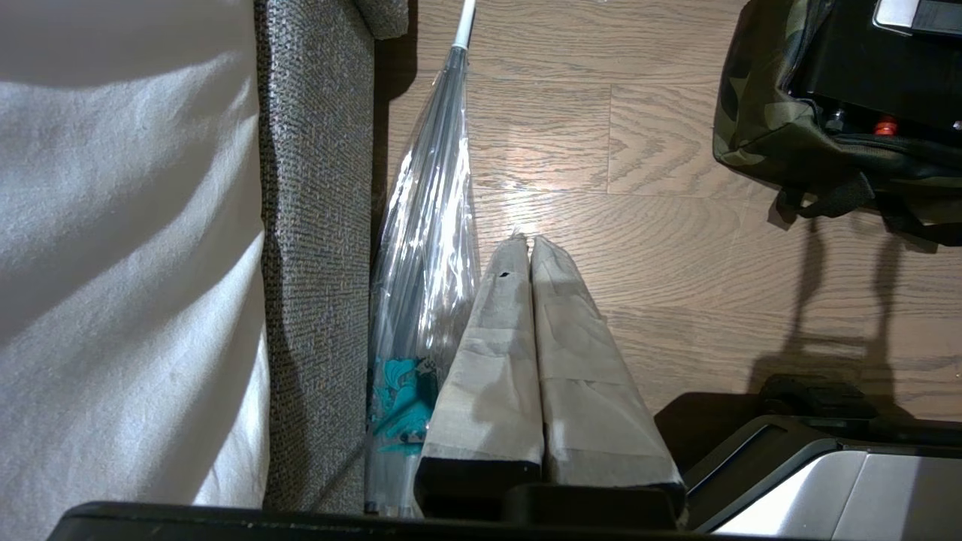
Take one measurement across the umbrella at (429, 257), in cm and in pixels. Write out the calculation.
Actual size ≈ 11.0 cm
Endpoints: (378, 252), (475, 262)
Apparent size = √((475 - 378)² + (262 - 252)²) = 98 px
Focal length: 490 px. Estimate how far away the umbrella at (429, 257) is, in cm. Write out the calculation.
Depth = focal length × actual size / apparent size = 490 × 11.0 / 98 = 55.0 cm
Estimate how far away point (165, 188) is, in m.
0.18
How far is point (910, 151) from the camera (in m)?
0.43
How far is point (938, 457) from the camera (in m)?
0.33
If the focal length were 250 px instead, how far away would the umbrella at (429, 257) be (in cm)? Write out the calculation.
Depth = focal length × actual size / apparent size = 250 × 11.0 / 98 = 28.1 cm
